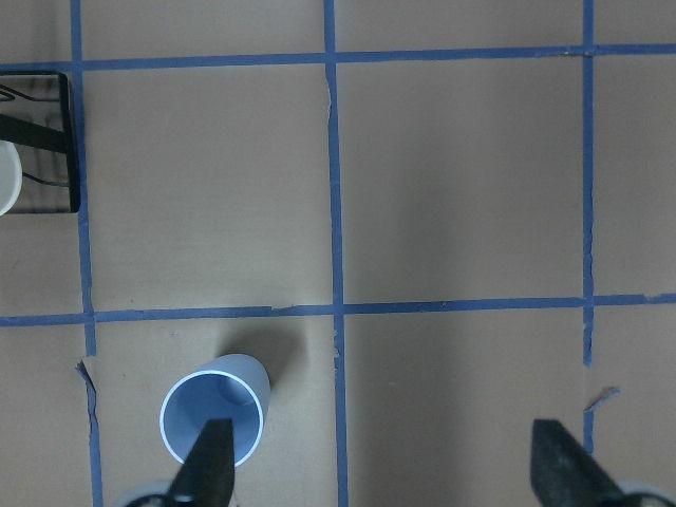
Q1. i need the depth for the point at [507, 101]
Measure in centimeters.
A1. About 46.2 cm from the camera.

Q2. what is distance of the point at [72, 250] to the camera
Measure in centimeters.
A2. 46.9 cm from the camera.

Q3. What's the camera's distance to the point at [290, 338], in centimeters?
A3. Close to 47.3 cm.

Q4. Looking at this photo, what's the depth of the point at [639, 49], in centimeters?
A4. Close to 45.9 cm.

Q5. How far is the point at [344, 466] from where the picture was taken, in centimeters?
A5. About 47.8 cm.

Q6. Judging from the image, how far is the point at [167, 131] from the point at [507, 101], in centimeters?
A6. My estimate is 32.2 cm.

